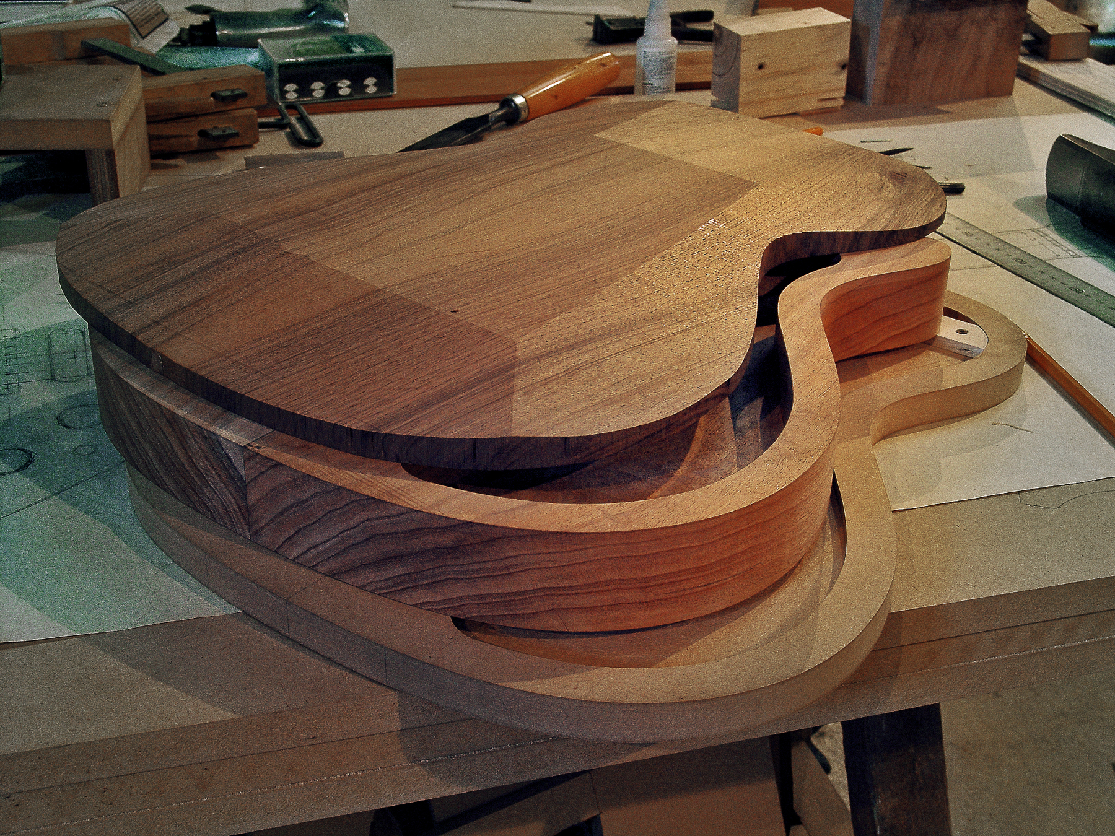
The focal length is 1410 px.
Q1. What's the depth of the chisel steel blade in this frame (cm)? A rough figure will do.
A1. 114 cm

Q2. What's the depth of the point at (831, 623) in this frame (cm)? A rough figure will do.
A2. 69 cm

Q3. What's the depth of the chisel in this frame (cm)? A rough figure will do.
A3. 121 cm

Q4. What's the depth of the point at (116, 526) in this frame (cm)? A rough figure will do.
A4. 78 cm

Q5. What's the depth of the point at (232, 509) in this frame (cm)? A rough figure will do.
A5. 71 cm

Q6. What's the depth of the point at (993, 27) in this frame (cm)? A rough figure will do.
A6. 137 cm

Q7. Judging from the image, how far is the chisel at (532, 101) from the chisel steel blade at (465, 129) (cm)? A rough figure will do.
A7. 10 cm

